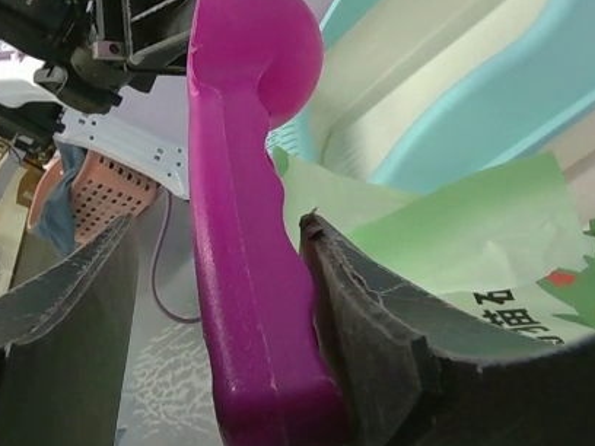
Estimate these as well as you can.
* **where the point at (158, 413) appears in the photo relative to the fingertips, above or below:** below
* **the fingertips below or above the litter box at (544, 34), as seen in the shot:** below
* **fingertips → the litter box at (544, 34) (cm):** 37
